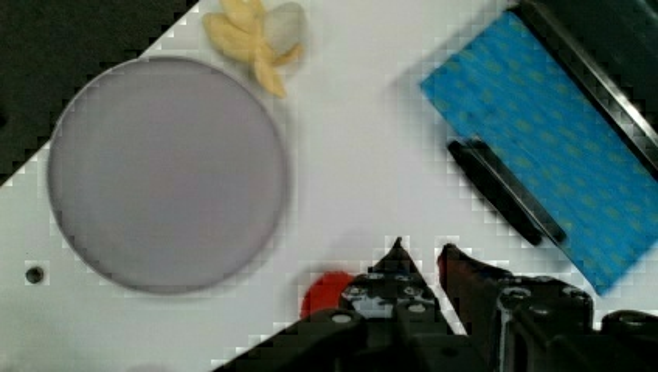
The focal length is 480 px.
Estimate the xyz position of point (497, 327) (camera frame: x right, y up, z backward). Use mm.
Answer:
(41, -39, -128)

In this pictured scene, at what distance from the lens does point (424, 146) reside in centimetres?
51.6

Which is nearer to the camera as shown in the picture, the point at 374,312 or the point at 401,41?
the point at 374,312

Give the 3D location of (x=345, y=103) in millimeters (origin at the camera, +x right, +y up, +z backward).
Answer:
(4, 83, -511)

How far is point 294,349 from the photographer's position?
0.306 ft

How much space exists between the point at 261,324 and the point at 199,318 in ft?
0.221

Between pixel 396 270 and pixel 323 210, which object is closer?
pixel 396 270

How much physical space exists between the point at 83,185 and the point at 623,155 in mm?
552

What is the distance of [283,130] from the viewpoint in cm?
50.4

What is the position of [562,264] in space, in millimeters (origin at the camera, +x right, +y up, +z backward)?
(237, -89, -520)

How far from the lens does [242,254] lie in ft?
1.676

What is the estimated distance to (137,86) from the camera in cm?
47.6

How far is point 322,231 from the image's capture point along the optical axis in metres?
0.516

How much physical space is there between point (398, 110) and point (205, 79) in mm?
202

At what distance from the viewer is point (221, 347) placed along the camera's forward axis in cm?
51.9

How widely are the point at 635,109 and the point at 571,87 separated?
6.6 cm

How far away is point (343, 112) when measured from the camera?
0.511 meters

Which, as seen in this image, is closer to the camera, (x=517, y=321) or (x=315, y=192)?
(x=517, y=321)

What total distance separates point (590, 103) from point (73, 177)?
53.2 centimetres

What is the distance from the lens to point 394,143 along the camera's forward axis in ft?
1.691

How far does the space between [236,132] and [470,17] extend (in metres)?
0.275
